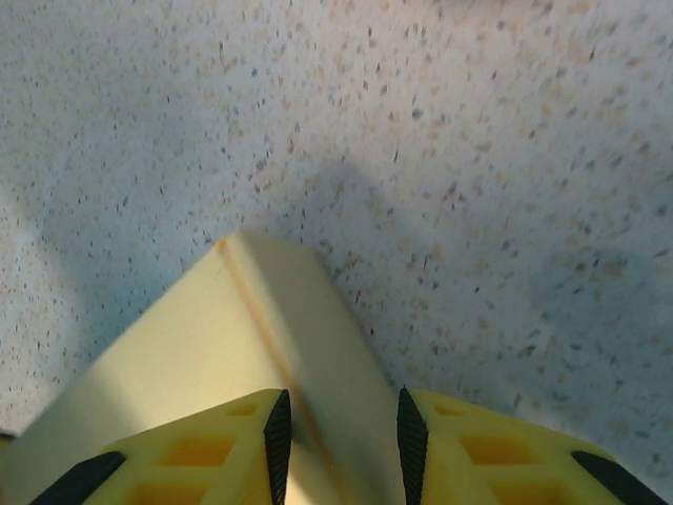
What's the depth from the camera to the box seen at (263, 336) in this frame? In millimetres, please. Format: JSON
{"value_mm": 103}
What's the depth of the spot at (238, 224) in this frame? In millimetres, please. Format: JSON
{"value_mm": 163}
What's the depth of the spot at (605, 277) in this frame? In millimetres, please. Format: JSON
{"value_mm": 102}
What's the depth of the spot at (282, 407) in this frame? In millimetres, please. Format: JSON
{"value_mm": 82}
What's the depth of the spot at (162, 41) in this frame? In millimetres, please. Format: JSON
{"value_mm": 196}
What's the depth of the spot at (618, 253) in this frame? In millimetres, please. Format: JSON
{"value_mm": 101}
